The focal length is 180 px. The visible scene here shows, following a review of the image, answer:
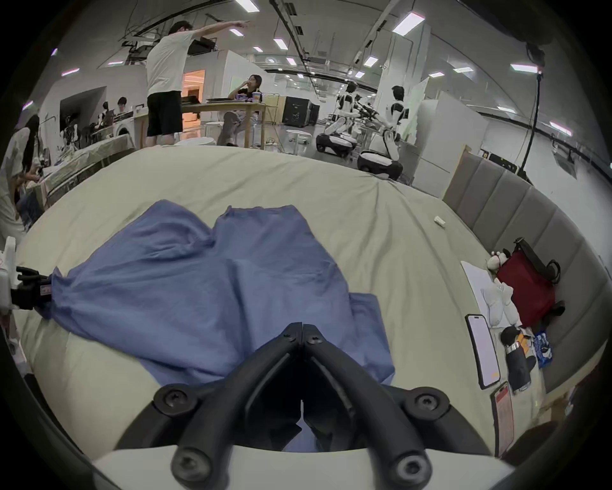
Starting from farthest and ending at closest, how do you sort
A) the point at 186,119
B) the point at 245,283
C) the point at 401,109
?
1. the point at 186,119
2. the point at 401,109
3. the point at 245,283

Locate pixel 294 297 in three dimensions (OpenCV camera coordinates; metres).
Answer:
(-0.016, 0.069, 0.235)

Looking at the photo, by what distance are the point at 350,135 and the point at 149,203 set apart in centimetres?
396.0

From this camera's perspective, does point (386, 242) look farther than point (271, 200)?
No

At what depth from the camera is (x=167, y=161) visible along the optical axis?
58.5cm

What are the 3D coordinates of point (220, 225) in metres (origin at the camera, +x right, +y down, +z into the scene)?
(-0.156, -0.037, 0.307)

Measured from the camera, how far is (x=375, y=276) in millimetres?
303

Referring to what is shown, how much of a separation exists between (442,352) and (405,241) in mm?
278

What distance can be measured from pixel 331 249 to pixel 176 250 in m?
0.276

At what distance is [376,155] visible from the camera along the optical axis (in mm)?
2441

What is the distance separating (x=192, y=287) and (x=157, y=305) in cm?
5.9

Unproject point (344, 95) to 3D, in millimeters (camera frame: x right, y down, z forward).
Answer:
(684, -2707, 2507)

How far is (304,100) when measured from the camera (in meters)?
5.862

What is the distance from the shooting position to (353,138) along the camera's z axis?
3339mm

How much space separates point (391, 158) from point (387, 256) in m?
2.756

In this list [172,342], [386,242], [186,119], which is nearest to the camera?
[172,342]

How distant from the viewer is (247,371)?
0.062 metres

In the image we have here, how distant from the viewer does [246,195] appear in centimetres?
43.8

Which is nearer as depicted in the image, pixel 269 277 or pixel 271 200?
pixel 269 277

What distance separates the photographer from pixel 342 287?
0.840 ft

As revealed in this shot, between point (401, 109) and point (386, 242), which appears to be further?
point (401, 109)

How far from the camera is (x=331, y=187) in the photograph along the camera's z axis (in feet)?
1.909

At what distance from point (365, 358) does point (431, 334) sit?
140 mm
